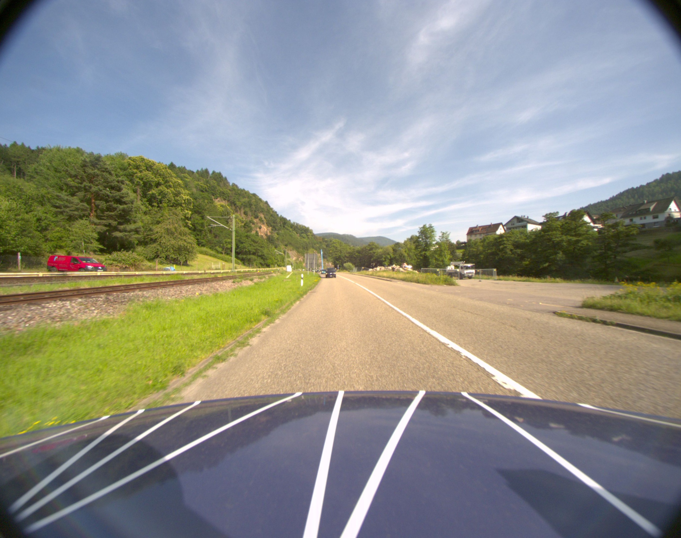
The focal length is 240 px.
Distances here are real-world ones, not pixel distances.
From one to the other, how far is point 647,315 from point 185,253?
207 feet

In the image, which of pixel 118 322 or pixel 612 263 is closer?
pixel 118 322

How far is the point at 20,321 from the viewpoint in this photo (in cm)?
510

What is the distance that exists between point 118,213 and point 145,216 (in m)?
13.0

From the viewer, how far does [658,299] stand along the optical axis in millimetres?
7075

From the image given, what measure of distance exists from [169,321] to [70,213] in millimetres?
47756

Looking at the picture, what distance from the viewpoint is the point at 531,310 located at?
8591 millimetres

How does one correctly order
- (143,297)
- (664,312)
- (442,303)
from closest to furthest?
(664,312), (143,297), (442,303)

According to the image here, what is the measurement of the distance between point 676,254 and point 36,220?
116929 millimetres

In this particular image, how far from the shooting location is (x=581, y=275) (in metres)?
68.8

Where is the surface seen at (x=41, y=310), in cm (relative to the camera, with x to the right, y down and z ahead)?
(-739, 97, 589)

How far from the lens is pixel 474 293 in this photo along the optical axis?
52.8 feet

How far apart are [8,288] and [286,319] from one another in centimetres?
1146

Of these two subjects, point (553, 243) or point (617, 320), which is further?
point (553, 243)

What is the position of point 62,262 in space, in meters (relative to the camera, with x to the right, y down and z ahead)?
(-28.79, -0.92, 24.63)

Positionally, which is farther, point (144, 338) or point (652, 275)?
point (652, 275)

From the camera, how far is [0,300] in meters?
7.69

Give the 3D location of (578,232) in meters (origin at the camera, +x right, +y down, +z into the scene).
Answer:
(69.37, -11.55, 70.13)

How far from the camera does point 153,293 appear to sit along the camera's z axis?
998cm

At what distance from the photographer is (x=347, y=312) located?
9.19m

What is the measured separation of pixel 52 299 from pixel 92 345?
5283mm

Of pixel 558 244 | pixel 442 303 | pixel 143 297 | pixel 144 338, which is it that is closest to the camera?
pixel 144 338

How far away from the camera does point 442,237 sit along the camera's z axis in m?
60.7
